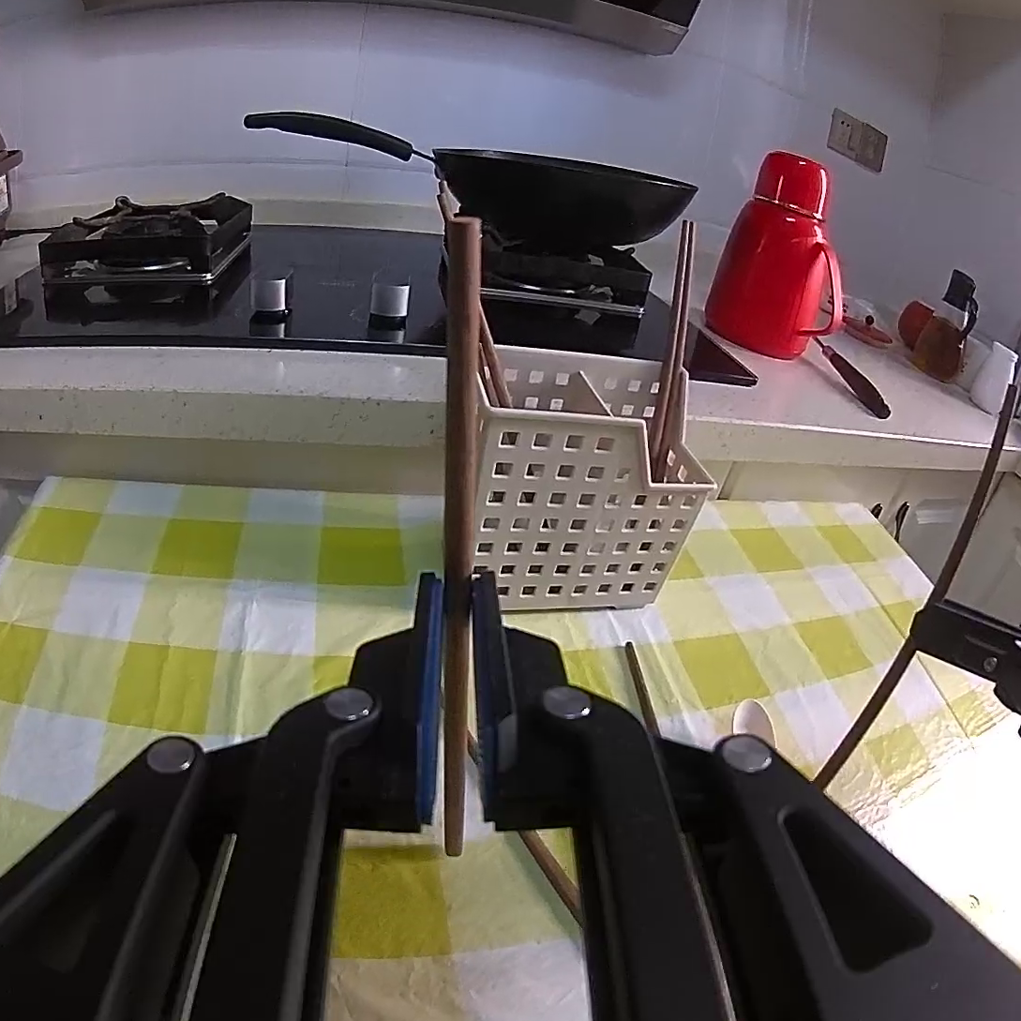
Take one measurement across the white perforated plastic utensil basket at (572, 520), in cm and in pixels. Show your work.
Actual size ~ 16.0 cm
Opposite edges: (590, 607), (603, 357)
Apparent size = sqrt((603 - 590)**2 + (607 - 357)**2) = 250 px
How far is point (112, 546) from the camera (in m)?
0.348
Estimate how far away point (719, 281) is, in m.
0.622
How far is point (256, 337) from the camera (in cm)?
42.5
